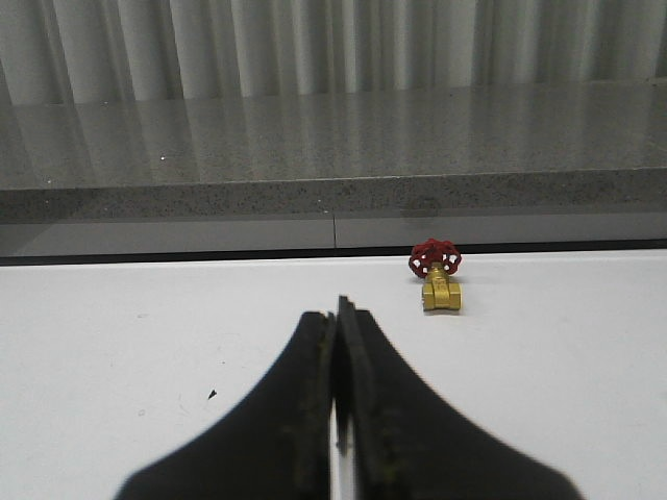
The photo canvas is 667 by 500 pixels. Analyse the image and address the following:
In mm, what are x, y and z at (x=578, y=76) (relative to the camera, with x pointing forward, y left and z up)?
(1010, -479, 295)

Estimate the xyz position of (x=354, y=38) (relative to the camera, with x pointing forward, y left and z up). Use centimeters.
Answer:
(99.1, -4.0, 36.5)

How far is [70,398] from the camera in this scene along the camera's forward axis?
1.308 feet

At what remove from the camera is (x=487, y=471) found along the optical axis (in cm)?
6.2

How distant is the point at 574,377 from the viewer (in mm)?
384

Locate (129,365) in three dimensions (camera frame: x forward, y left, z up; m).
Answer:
(0.431, 0.171, -0.116)

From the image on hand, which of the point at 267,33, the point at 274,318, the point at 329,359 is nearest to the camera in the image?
the point at 329,359

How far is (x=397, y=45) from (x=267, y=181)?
1.888 ft

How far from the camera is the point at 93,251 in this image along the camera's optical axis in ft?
2.01

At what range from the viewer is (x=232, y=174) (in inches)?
23.17

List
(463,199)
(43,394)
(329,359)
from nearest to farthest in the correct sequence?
1. (329,359)
2. (43,394)
3. (463,199)

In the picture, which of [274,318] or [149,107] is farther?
[149,107]

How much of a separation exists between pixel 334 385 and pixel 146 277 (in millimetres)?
519

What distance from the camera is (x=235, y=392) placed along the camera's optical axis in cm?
39.2

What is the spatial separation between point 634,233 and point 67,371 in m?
0.58

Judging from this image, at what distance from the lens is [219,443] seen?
6.7 cm

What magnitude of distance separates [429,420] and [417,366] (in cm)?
34.7

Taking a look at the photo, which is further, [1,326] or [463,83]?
[463,83]

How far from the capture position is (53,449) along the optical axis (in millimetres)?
351

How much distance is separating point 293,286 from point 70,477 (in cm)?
26.2

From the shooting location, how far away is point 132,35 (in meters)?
1.03

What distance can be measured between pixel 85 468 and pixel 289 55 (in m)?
0.85

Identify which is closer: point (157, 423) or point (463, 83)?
point (157, 423)
